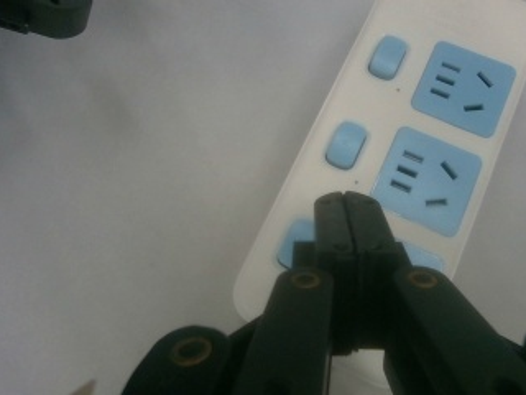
Q1. i wonder if the blue switch at column 390, row 50 is wider than 0.94 inches
A1. no

Q2. For this image, determine the depth of the power strip at column 408, row 135. Round it.
A2. Its depth is about 5 inches.

Q3. How far from the camera would you say the blue switch at column 390, row 50 is? Round it.
A3. Its depth is about 6 inches.

